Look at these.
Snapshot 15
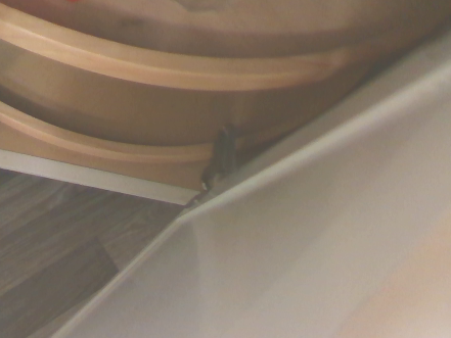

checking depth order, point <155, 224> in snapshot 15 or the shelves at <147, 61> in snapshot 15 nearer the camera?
the shelves at <147, 61> in snapshot 15

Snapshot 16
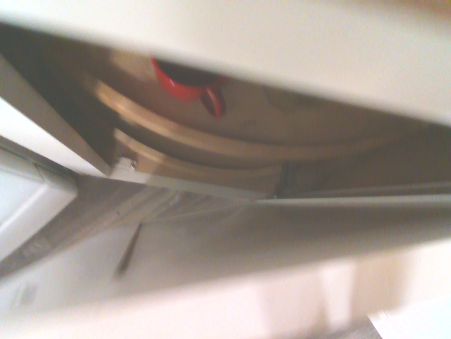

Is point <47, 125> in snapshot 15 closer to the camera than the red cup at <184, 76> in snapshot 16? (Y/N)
N

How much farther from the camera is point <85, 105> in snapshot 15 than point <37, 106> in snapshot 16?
48.9 cm

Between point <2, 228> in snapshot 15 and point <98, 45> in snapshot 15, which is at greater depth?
point <2, 228> in snapshot 15

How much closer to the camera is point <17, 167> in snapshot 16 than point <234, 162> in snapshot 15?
26.5 cm

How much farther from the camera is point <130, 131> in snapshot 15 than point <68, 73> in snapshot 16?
33.0 cm

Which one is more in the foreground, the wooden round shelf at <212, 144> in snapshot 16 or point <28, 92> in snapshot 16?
point <28, 92> in snapshot 16

